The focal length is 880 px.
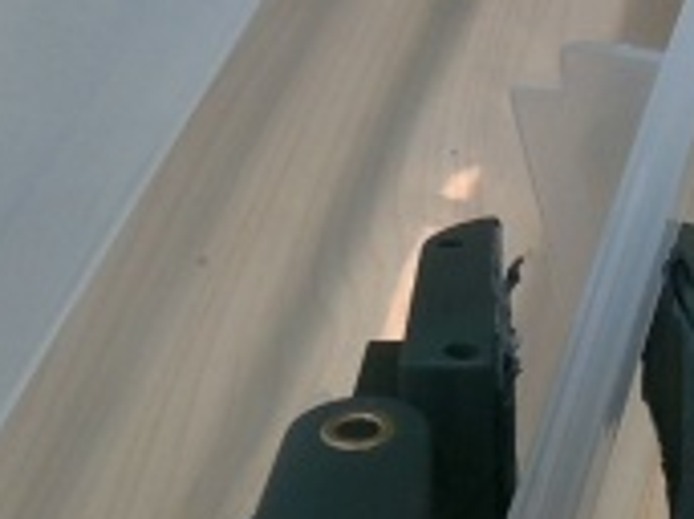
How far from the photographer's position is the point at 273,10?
264mm

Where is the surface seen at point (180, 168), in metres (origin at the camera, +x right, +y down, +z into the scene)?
(-0.041, -0.023, 0.242)

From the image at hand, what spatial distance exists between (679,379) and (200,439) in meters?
0.133

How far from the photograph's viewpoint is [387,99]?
23.3 centimetres

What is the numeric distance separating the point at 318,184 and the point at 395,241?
2.8 centimetres

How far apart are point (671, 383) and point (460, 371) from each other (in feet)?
0.083

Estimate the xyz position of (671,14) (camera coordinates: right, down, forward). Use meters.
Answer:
(0.083, -0.063, 0.217)

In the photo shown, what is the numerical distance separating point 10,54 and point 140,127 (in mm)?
53

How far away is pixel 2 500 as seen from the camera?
0.207 metres

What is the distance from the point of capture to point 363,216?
0.707 feet

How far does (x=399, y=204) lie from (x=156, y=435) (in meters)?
0.076

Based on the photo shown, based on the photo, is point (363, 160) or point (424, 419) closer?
point (424, 419)

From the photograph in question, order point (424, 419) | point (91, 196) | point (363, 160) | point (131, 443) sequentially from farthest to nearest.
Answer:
1. point (91, 196)
2. point (363, 160)
3. point (131, 443)
4. point (424, 419)

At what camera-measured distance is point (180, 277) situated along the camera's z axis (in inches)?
8.80

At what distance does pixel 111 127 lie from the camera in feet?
0.840

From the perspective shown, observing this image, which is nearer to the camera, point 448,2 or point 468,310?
point 468,310

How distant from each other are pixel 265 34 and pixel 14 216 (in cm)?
8.3

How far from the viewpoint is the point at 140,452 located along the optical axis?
0.202 meters

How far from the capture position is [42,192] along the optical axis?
9.88 inches

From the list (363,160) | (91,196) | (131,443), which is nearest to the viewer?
(131,443)

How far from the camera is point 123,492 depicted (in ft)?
0.650

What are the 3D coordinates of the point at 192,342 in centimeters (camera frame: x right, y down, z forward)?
(-3.4, 1.9, 21.3)
